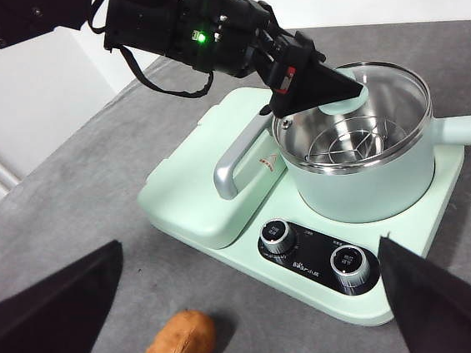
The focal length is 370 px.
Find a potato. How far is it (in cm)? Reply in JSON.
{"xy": [181, 338], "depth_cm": 38.4}
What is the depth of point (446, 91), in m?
0.555
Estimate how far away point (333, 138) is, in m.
0.400
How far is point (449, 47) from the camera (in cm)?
62.1
